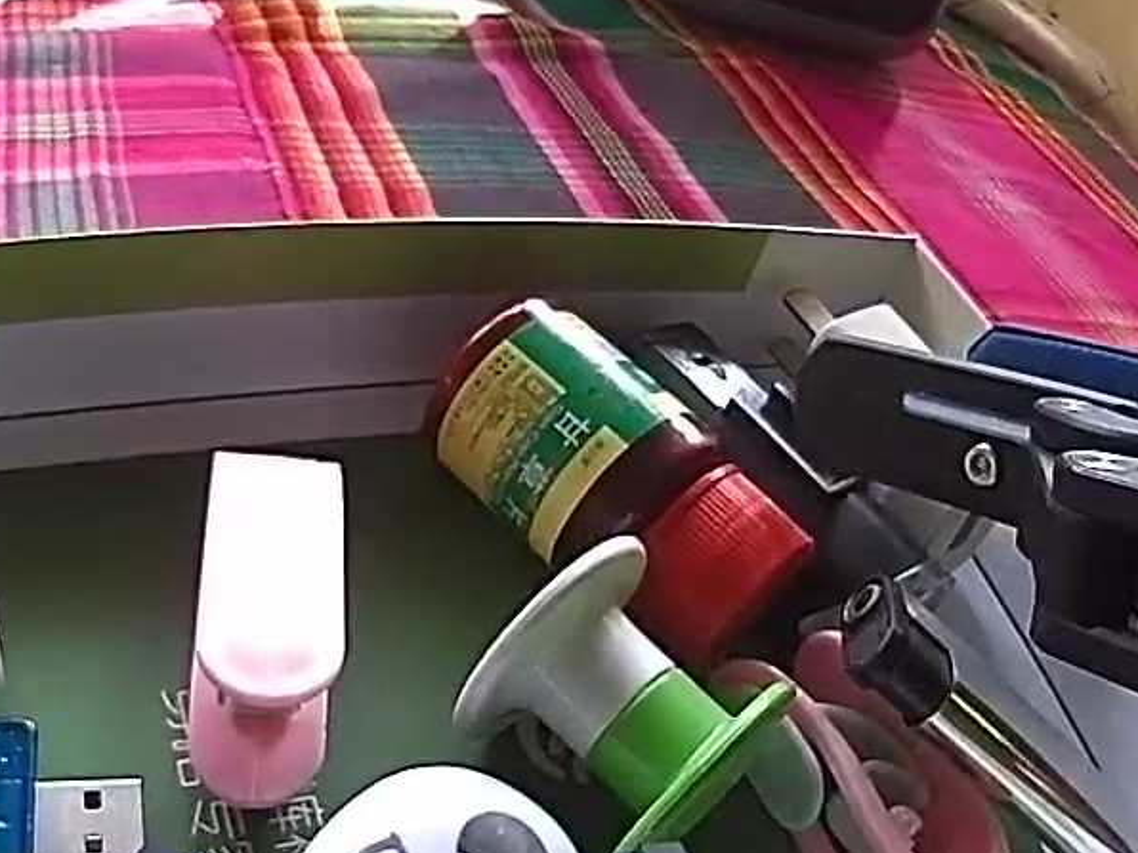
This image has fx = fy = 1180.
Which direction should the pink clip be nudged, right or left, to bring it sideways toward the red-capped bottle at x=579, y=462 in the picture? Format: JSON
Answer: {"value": "right"}
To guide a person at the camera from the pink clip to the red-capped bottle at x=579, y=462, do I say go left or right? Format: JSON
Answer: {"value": "right"}
